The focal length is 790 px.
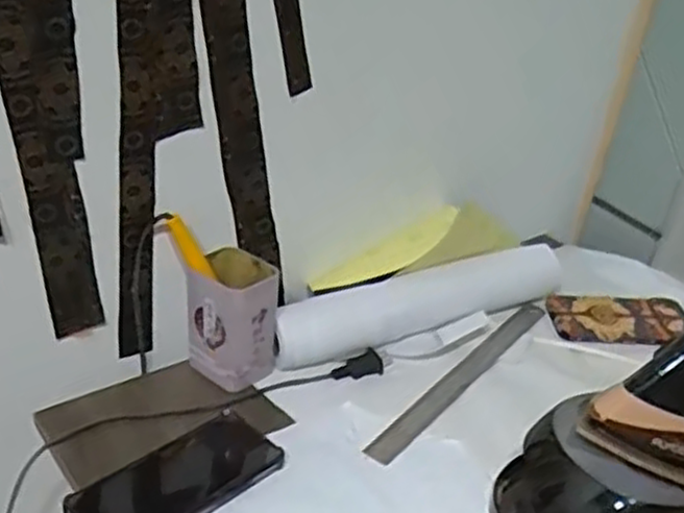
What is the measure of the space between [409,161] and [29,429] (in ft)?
1.554

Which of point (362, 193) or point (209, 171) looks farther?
point (362, 193)

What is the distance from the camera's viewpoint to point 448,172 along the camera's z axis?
0.913 metres

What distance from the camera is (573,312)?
2.966 feet

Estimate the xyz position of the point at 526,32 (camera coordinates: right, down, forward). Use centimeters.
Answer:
(20.3, -24.6, 87.2)

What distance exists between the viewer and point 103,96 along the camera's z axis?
0.653 m

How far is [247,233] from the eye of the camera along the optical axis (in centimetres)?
80.2

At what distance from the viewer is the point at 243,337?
743 millimetres

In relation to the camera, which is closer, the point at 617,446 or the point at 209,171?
the point at 617,446

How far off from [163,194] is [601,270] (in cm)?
58.8

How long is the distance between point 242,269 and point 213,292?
0.048 meters

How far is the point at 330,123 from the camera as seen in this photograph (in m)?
0.803

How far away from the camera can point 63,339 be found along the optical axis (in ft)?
2.375

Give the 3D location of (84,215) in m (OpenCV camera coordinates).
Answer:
(-0.224, -0.036, 0.692)

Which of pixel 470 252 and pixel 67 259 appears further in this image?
pixel 470 252

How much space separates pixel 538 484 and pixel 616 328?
30.6cm

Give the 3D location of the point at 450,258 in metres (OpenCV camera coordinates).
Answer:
(0.119, 0.002, 0.866)

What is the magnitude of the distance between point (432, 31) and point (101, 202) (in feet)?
1.221

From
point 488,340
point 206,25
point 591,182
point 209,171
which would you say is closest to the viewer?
point 206,25

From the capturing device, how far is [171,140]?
2.321 feet

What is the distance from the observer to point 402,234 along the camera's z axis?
3.024 feet

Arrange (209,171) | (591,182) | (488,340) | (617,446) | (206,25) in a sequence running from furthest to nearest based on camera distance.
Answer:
(591,182)
(488,340)
(209,171)
(206,25)
(617,446)

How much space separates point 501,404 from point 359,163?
11.53 inches
